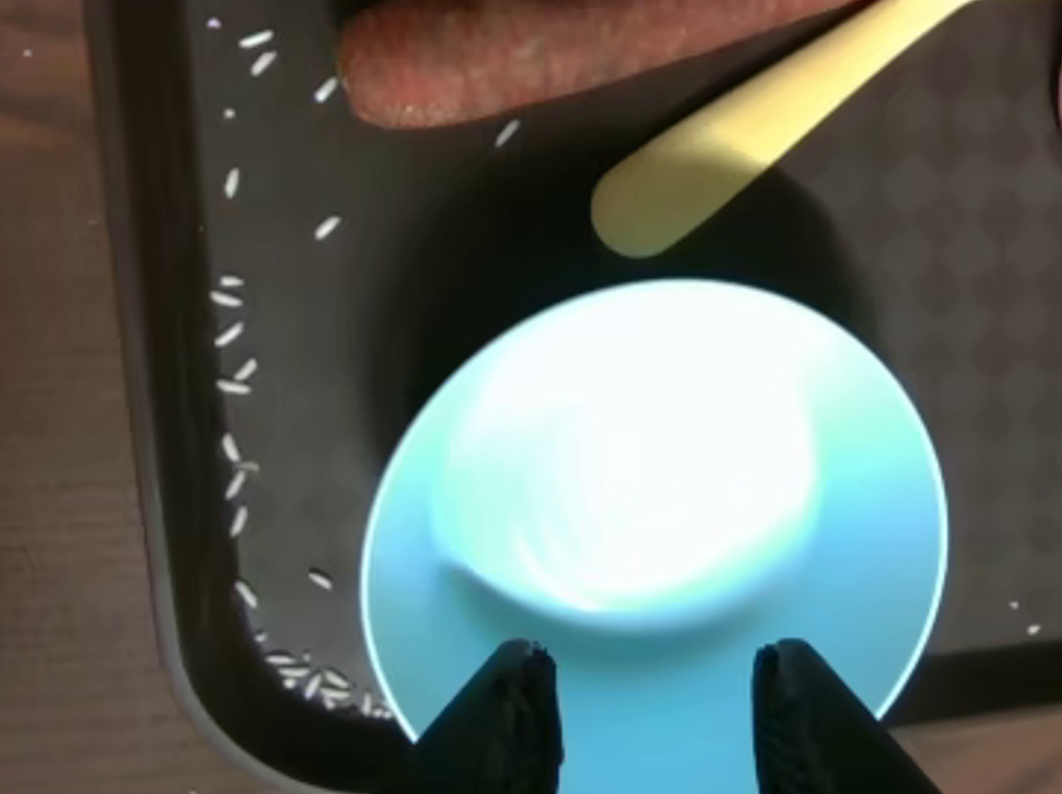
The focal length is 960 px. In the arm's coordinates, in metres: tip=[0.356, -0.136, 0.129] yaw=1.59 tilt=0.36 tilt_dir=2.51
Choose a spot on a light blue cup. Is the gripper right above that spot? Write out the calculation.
Light blue cup: at (660, 498)
Spot straight below the gripper: (518, 408)
Offset right in the picture ≈ 0.034 m
Offset up in the picture ≈ -0.024 m
Picture right, in the arm's axes = (cos(yaw), sin(yaw)) = (cos(1.59), sin(1.59)) = (-0.019, 1.000)
Picture up, in the arm's axes = (-sin(yaw), cos(yaw)) = (-1.000, -0.019)
Move = offset right × picture right + offset up × picture up = 0.034 × (-0.019, 1.000) + (-0.024) × (-1.000, -0.019) = (0.023, 0.034) m
Target = tip + move = (0.356, -0.136) + (0.023, 0.034) = (0.379, -0.102) m
Length of the move = √(0.023² + 0.034²) = 0.041 m
Lined up (within 0.02 m)? 0.041 ≥ 0.02, so no
